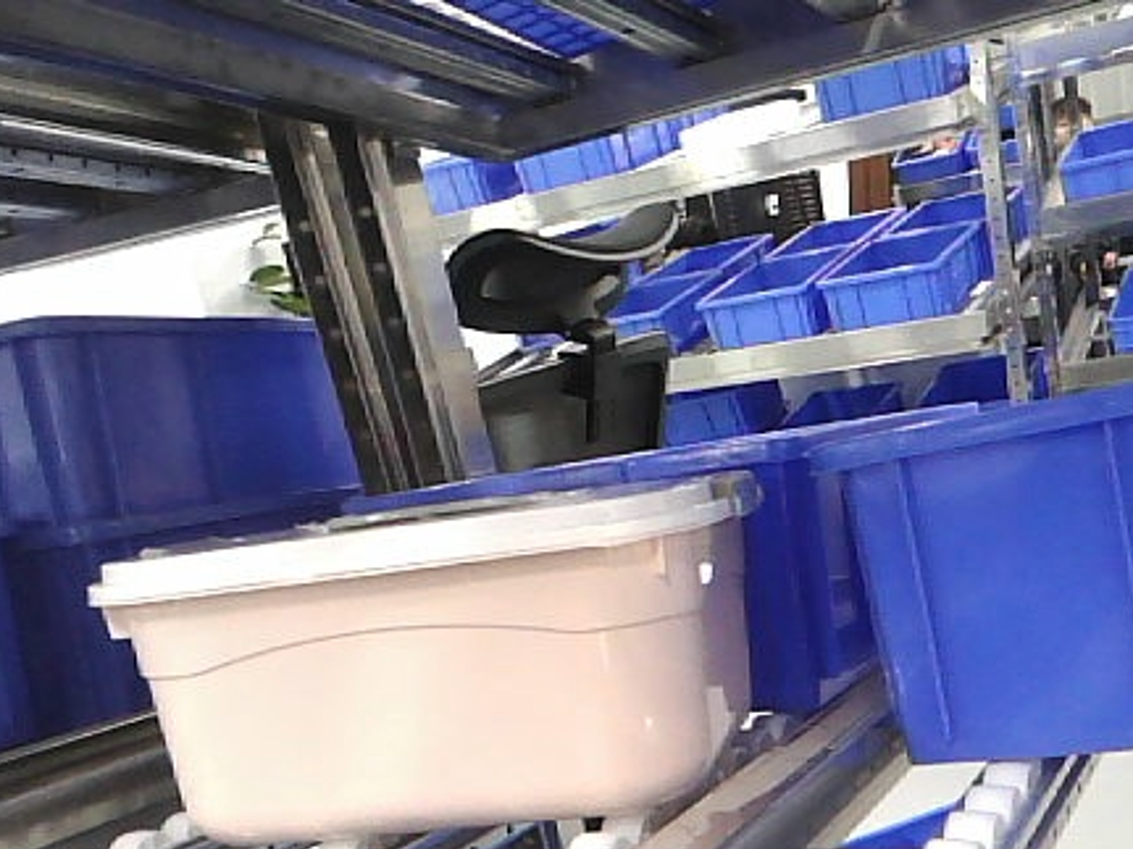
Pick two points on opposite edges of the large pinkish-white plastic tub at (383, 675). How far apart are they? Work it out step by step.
Physical size ~ 29.0 cm
Opposite edges: (157, 699), (745, 637)
Apparent size = sqrt((745 - 157)**2 + (699 - 637)**2) = 591 px
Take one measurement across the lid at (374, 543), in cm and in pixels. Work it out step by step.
Physical size ~ 31.8 cm
Opposite edges: (103, 578), (758, 495)
Apparent size = sqrt((758 - 103)**2 + (578 - 495)**2) = 660 px
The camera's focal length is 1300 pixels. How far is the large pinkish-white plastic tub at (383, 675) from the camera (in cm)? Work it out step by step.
Distance from the camera = focal length * physical size / apparent size = 1300 * 29.0 / 591 = 63.8 cm
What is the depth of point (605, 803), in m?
0.616
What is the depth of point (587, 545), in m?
0.547
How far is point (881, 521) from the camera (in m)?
0.662
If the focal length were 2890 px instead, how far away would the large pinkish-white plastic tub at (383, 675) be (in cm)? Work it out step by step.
Distance from the camera = focal length * physical size / apparent size = 2890 * 29.0 / 591 = 141.8 cm
